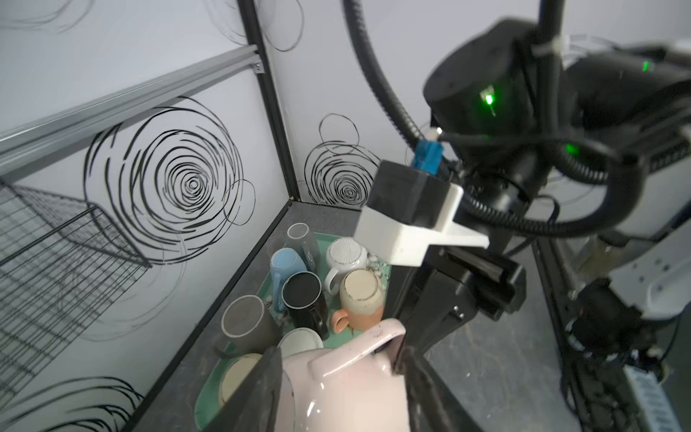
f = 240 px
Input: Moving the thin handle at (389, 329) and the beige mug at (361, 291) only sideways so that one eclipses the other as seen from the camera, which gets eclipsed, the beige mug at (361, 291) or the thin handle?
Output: The beige mug.
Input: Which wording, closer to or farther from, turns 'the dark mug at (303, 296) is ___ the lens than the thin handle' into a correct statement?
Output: Farther from.
